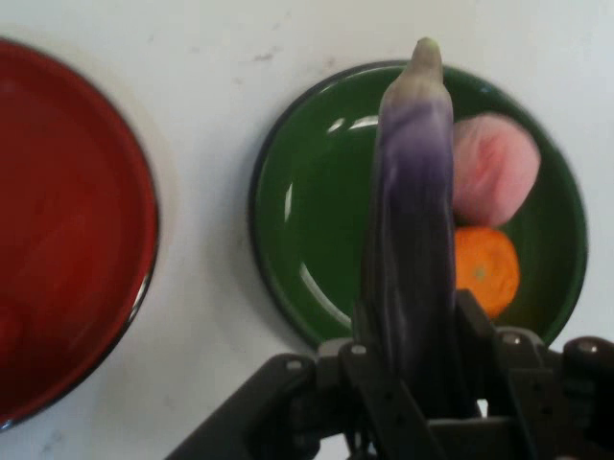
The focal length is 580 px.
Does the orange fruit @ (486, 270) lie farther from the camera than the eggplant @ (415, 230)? Yes.
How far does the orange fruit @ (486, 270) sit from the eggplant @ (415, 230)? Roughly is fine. 198 millimeters.
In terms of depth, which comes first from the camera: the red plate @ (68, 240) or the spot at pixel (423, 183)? The spot at pixel (423, 183).
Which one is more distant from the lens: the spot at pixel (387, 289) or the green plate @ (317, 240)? The green plate @ (317, 240).
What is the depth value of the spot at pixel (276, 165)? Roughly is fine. 375 millimeters.
